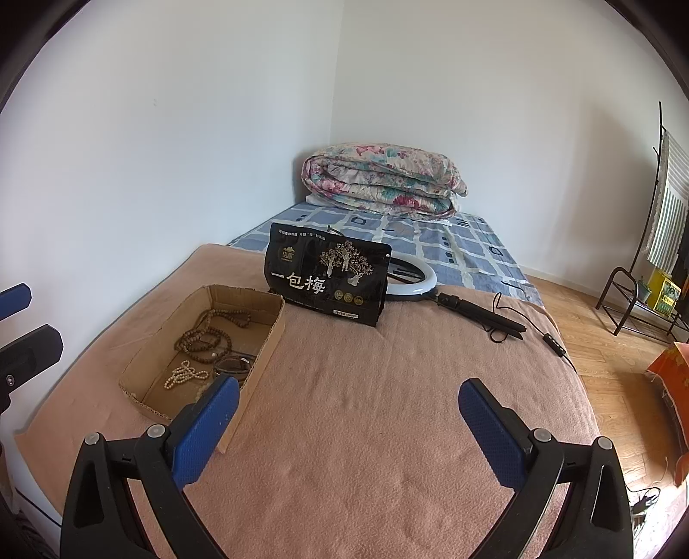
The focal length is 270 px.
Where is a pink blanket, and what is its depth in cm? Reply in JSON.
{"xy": [352, 455], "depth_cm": 27.4}
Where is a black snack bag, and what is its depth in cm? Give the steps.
Pixel: (319, 270)
Edge pixels: (318, 310), (334, 234)
Apparent size = √((334 - 318)² + (310 - 234)²) = 78 px
True size ≈ 14.3 cm
Distance from the camera = focal length · true size / apparent size = 270 · 14.3 / 78 = 49.5 cm
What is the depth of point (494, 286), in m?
0.682
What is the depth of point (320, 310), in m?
0.500
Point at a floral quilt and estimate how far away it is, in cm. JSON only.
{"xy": [420, 185], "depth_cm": 104.8}
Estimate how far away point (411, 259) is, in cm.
70.9
